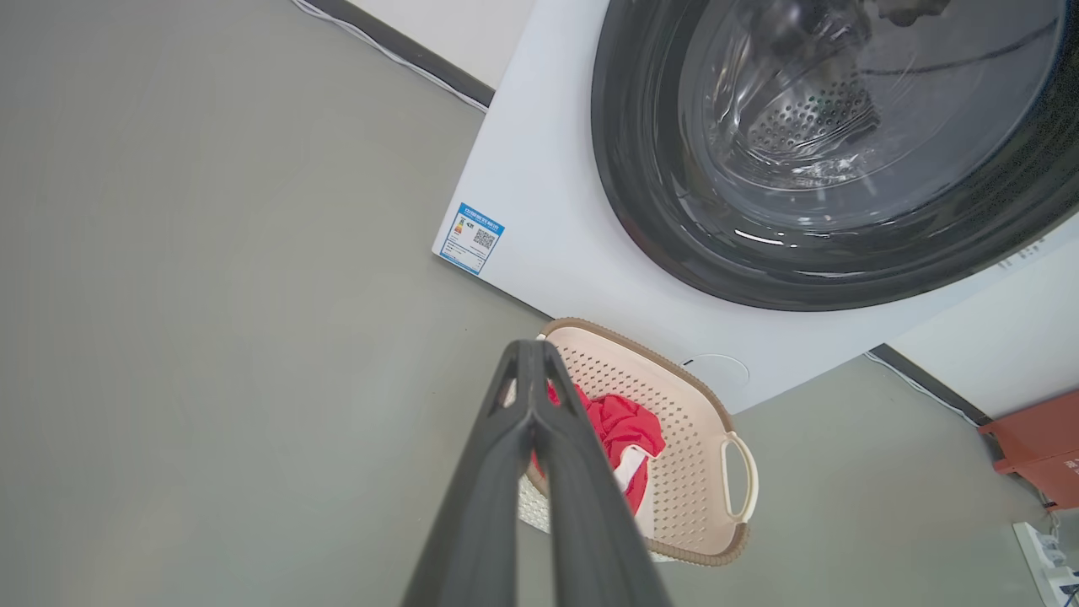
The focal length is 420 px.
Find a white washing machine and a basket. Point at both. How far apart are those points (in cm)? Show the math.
White washing machine: pixel (770, 171), depth ≈ 50.4 cm
Basket: pixel (698, 536), depth ≈ 51.0 cm
Gap in the image plane ≈ 46.1 cm
Depth gap = 51.0 − 50.4 = 0.6 cm
Straight-line distance = √(gap in the image plane² + depth gap²) = √(46.1² + 0.6²) = 46.1 cm
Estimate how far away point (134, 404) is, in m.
0.41
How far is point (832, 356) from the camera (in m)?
0.62
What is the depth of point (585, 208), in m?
0.56
